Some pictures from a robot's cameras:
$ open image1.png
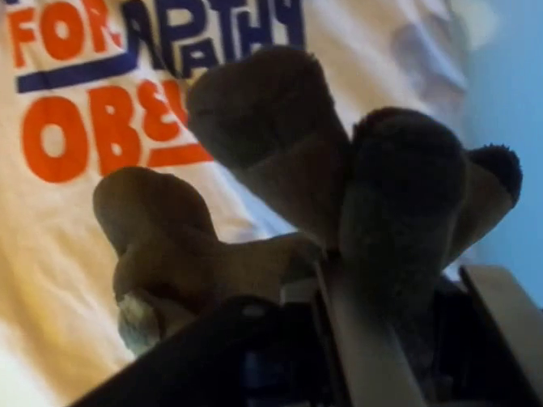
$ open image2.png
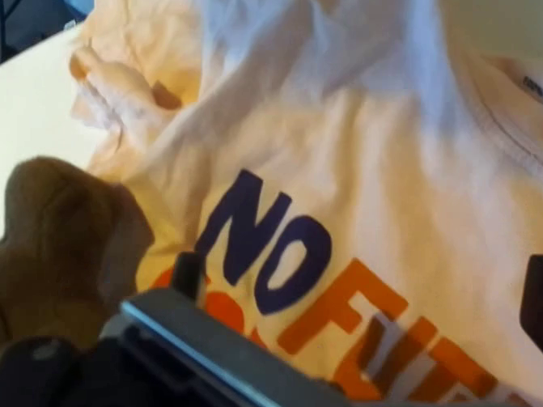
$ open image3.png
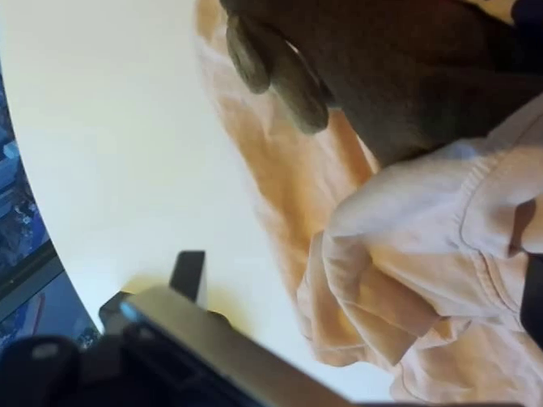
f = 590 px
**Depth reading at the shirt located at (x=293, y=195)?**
13.0 inches.

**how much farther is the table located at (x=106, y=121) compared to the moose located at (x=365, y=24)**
The table located at (x=106, y=121) is 6.8 inches farther back.

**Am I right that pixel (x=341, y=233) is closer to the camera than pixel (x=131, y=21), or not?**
Yes

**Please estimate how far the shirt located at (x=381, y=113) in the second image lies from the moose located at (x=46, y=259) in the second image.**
~5.4 inches

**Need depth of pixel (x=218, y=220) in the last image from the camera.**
That's 15.2 inches.

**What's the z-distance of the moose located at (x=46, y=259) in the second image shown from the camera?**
8.7 inches from the camera.

